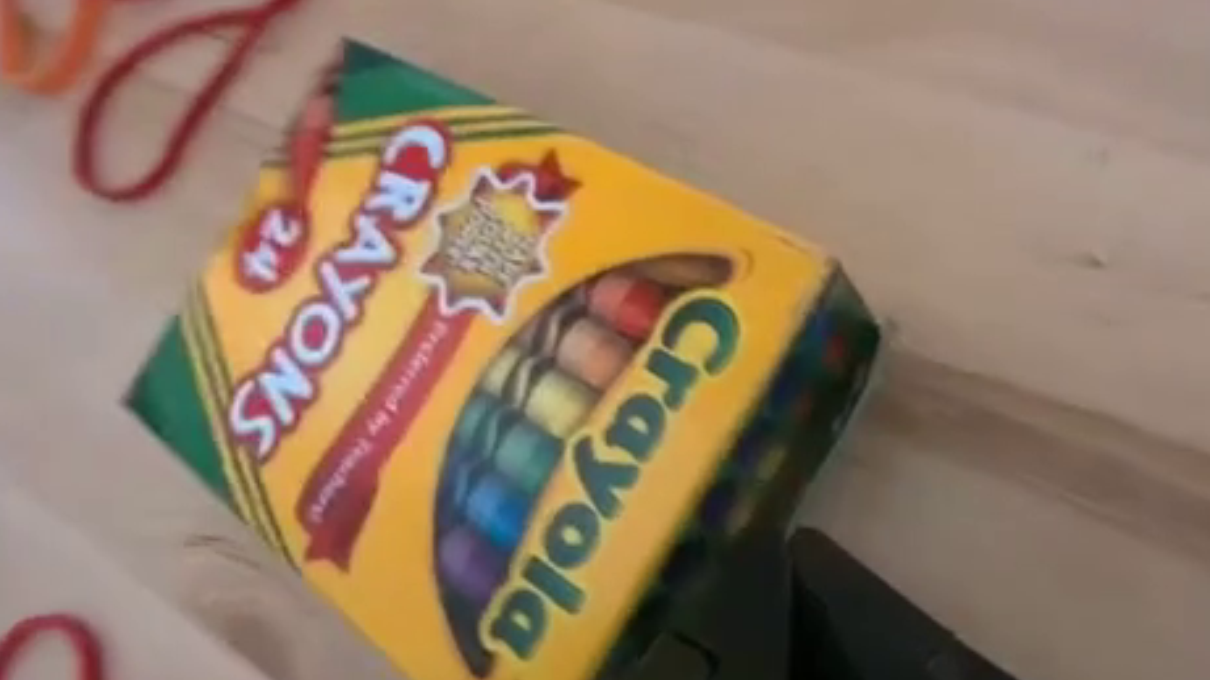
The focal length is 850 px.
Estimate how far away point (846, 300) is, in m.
0.11
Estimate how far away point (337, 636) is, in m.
0.14
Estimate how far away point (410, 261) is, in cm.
11.9
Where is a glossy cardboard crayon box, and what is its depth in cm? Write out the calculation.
Location: (502, 368)
Endpoints: (346, 612), (637, 166)
Size in pixels = sqrt((637 - 346)**2 + (612 - 166)**2) = 533 px
Actual size ~ 7.0 cm
Depth = focal length * actual size / size in pixels = 850 * 7.0 / 533 = 11.2 cm
